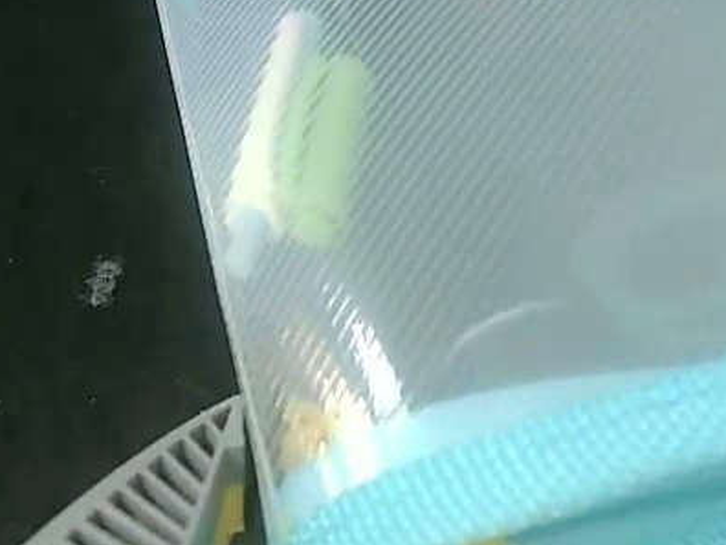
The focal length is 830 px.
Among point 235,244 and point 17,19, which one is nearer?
point 235,244

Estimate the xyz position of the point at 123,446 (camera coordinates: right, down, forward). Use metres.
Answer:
(-0.071, 0.052, 0.244)

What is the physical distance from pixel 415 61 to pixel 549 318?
74 millimetres

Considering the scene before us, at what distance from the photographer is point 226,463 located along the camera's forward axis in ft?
0.40

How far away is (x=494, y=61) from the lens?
0.672 ft

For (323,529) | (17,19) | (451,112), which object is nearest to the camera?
(323,529)

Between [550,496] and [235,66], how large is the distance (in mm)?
152

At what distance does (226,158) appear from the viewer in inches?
7.92

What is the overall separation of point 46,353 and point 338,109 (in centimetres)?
11.5

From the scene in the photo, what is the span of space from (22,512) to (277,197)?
5.23 inches

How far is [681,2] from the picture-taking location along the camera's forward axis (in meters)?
0.21

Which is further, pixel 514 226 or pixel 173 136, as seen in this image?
pixel 173 136

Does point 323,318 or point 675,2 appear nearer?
point 323,318

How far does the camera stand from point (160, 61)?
23.8 centimetres

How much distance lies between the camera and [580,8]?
8.28 inches

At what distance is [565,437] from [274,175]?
0.12 meters

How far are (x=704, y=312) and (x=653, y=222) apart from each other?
0.02 metres

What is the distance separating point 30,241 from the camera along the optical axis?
24.1cm

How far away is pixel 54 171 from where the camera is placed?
0.787ft

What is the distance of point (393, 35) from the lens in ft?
0.69

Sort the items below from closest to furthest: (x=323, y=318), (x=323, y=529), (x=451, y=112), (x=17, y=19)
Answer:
(x=323, y=529) < (x=323, y=318) < (x=451, y=112) < (x=17, y=19)

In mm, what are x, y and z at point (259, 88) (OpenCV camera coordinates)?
(-26, -46, 209)

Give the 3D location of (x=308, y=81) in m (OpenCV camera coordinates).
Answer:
(-0.013, -0.047, 0.207)
